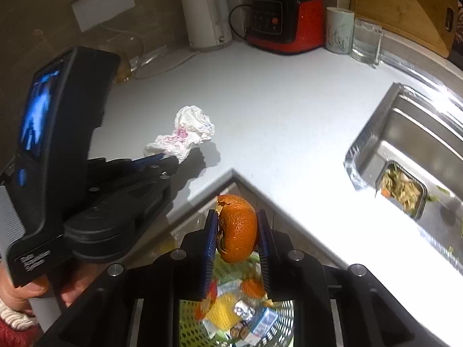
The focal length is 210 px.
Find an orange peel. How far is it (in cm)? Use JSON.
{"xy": [237, 229], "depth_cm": 10.7}
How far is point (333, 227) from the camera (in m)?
0.214
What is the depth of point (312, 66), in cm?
45.5
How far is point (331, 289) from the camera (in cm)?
6.2
